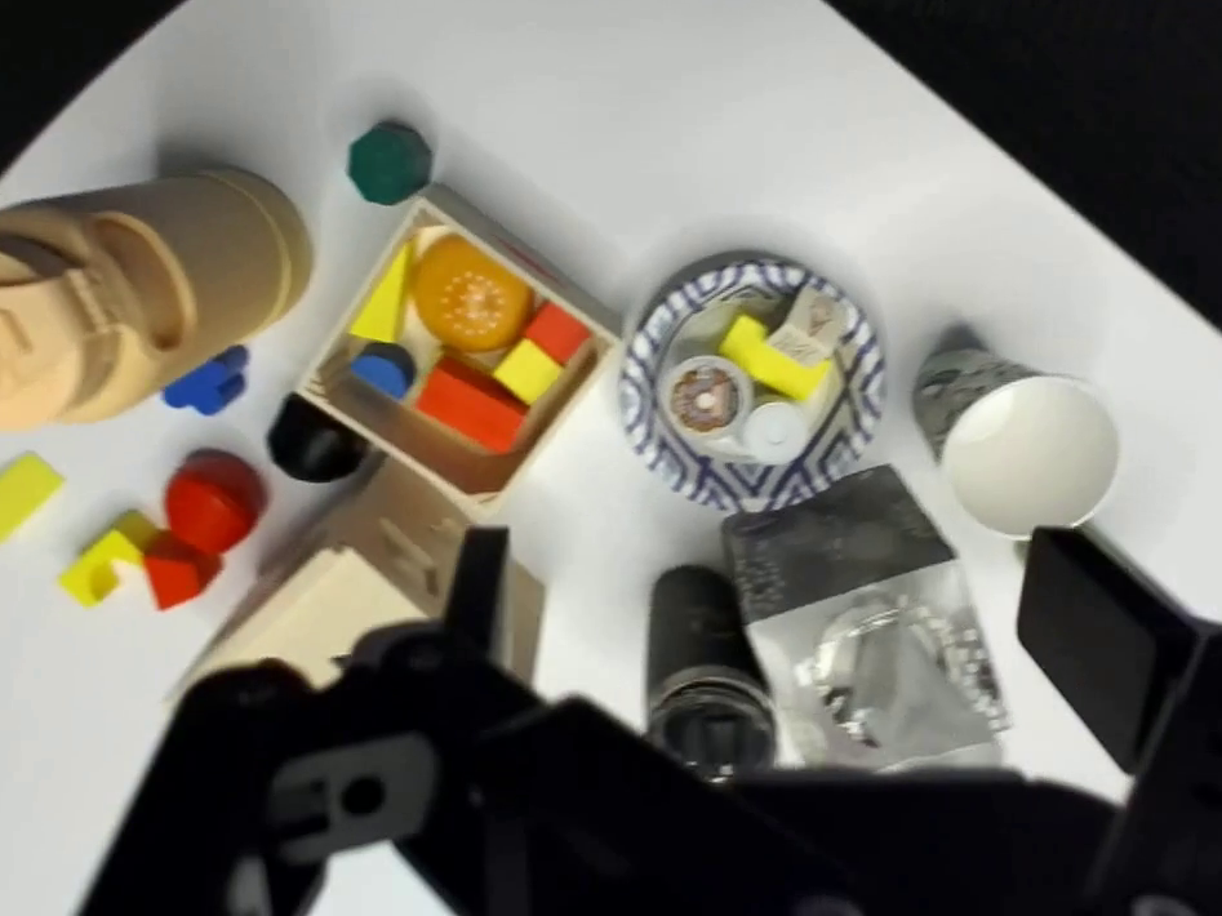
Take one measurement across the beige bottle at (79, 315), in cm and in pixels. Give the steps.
Real size ~ 8.9 cm
Edges: (58, 197), (99, 418)
Apparent size = sqrt((99 - 58)**2 + (418 - 197)**2) = 225 px
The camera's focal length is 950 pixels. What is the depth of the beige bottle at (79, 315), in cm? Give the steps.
Distance = focal length * real size / apparent size = 950 * 8.9 / 225 = 37.6 cm
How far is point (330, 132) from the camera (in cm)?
54.4
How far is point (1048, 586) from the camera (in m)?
0.150
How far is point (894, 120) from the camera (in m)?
0.530
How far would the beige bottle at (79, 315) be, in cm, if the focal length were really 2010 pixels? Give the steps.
Distance = focal length * real size / apparent size = 2010 * 8.9 / 225 = 79.5 cm
